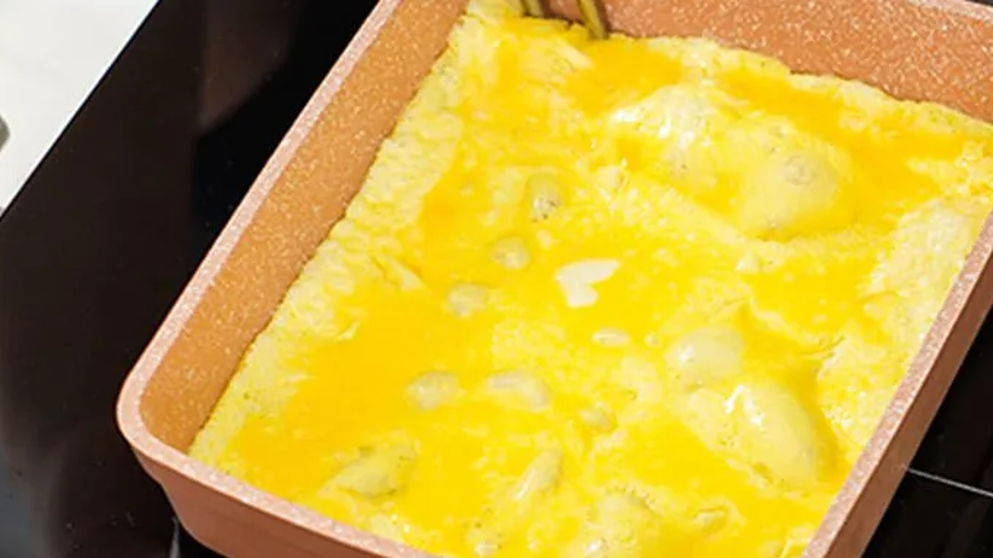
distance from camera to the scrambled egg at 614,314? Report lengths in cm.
Close to 86.2 cm.
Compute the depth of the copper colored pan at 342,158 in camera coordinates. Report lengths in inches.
I'd estimate 34.6 in.
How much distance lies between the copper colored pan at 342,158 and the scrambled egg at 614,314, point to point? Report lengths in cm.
Roughly 6.8 cm in a straight line.
